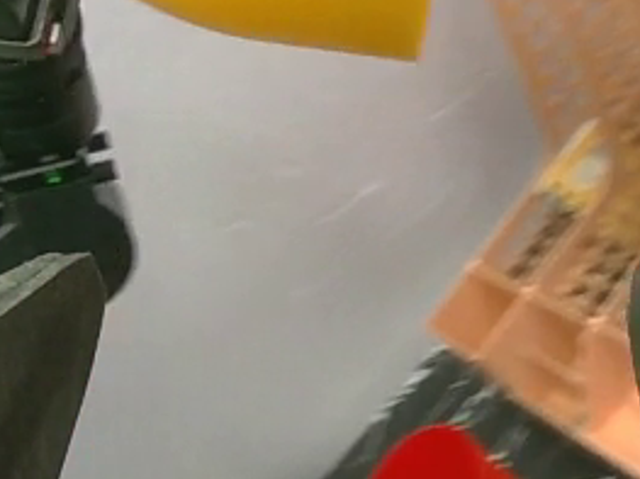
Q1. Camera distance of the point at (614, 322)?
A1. I'd say 621 mm.

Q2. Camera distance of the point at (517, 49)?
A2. I'd say 735 mm.

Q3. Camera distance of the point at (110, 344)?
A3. I'd say 841 mm.

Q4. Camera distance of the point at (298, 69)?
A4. I'd say 812 mm.

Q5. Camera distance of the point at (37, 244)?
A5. I'd say 445 mm.

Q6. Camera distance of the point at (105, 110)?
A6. I'd say 779 mm.

